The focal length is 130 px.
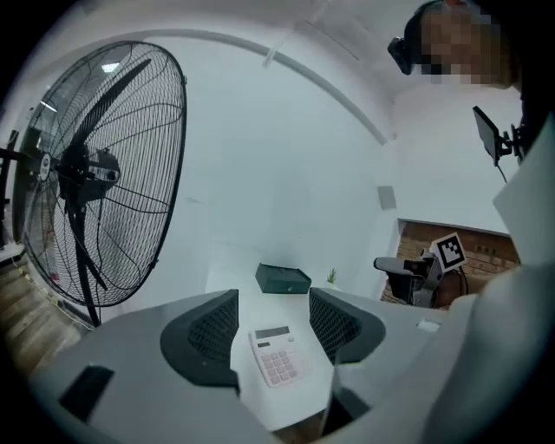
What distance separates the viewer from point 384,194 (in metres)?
1.001

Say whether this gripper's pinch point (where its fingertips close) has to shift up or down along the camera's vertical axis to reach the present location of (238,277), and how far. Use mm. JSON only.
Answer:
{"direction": "down", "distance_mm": 214}

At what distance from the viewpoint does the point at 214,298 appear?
0.237 ft

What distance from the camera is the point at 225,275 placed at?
0.561 m

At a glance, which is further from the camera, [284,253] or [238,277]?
[284,253]

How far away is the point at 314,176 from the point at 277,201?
11.41 inches

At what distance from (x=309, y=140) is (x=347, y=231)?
684 mm

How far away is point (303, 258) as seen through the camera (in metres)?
0.778

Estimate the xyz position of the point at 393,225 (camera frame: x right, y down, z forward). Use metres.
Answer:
(1.041, 0.035, 0.960)

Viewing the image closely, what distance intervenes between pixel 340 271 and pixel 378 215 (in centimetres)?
67.2

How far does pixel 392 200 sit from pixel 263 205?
1.162 meters

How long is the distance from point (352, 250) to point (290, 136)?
93.1 centimetres

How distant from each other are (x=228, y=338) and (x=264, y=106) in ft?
2.964

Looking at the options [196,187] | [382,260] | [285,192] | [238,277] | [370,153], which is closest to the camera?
[382,260]

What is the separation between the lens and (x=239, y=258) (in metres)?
0.630

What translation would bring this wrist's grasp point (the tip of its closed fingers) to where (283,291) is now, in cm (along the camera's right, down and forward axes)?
(1.6, 26.8, 45.0)

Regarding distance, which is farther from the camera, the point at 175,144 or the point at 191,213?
the point at 191,213

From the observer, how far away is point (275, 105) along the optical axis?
61.7 cm

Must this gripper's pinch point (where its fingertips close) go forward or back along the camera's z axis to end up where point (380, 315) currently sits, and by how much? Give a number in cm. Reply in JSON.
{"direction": "back", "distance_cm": 6.4}

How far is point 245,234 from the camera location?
632 millimetres

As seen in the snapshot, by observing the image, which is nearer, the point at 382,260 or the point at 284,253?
the point at 382,260

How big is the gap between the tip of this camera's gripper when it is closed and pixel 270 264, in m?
0.617

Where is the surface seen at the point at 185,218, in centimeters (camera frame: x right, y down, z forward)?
(-41.8, -1.8, 52.0)

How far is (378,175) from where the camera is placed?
1.033 m

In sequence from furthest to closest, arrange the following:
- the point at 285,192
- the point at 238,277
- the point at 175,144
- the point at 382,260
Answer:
the point at 285,192, the point at 238,277, the point at 382,260, the point at 175,144

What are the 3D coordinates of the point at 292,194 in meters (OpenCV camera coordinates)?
(0.081, -0.150, 0.708)

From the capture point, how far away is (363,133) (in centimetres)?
92.0
